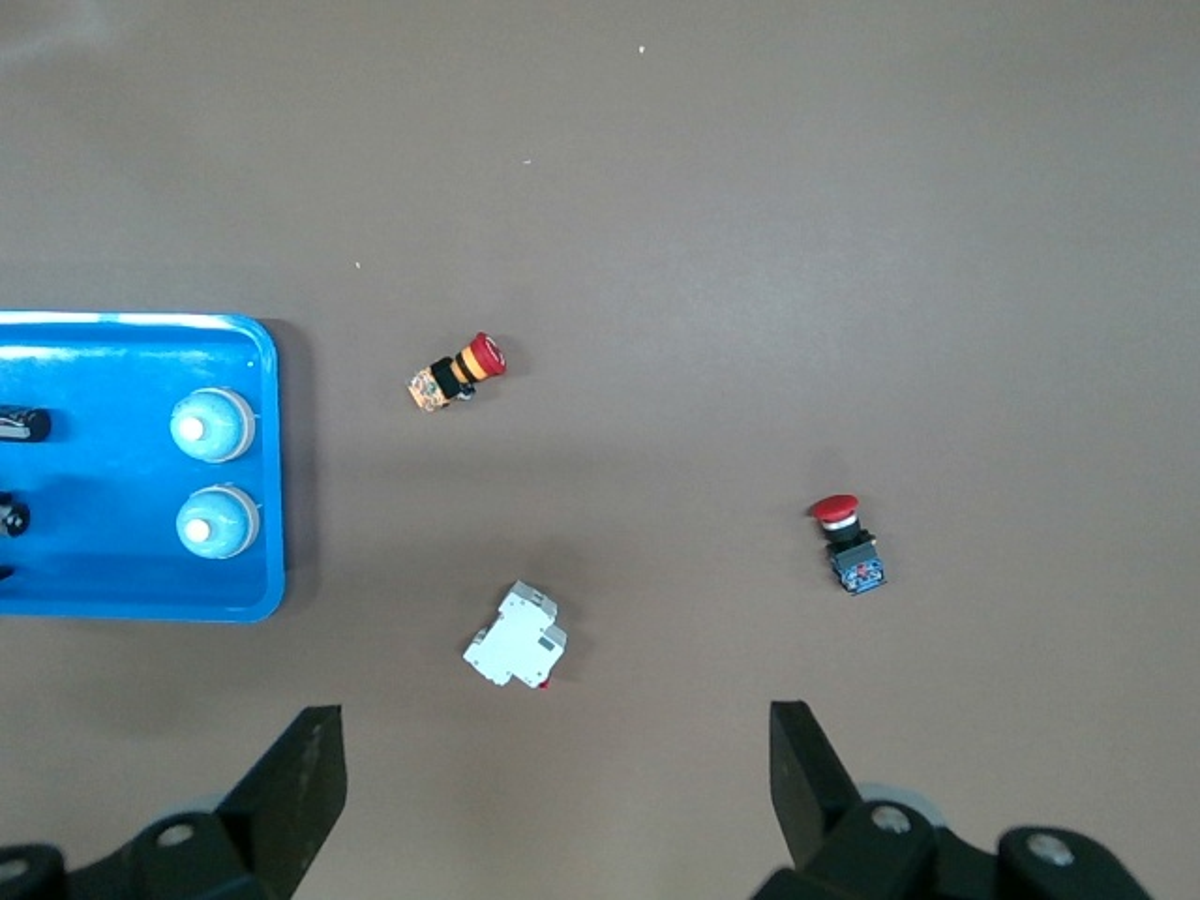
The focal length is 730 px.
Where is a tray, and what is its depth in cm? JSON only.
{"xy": [105, 482], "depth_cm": 64.3}
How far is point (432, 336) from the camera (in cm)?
61.8
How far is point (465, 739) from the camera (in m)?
0.66
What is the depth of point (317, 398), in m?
0.63
